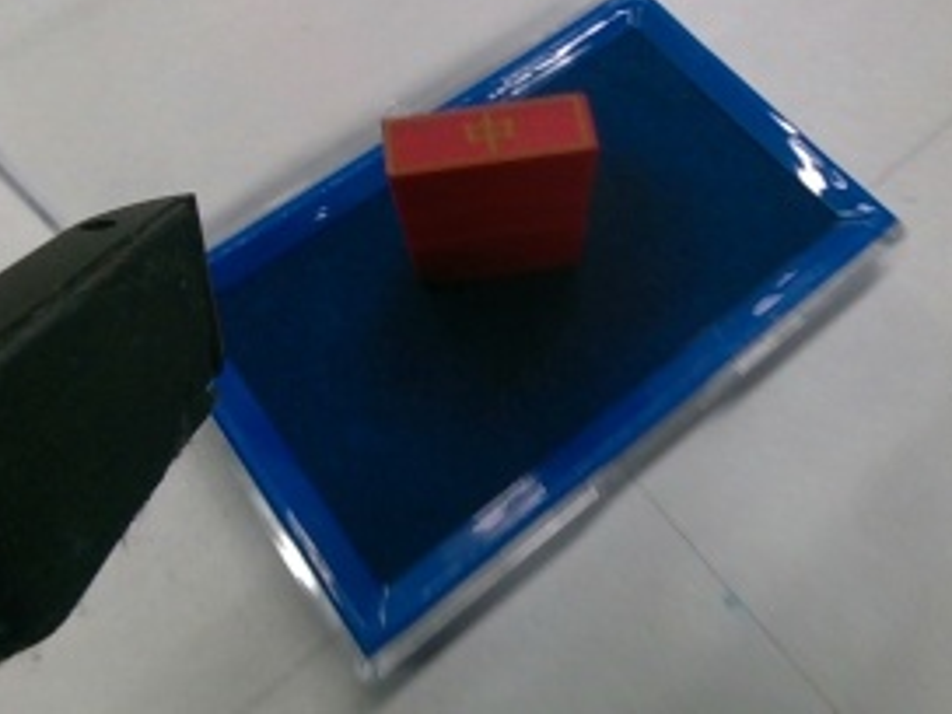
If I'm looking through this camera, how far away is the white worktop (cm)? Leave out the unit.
19.6

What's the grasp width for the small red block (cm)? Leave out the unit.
3.2

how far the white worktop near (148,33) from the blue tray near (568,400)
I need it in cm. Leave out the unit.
14.8

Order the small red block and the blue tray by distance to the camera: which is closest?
small red block

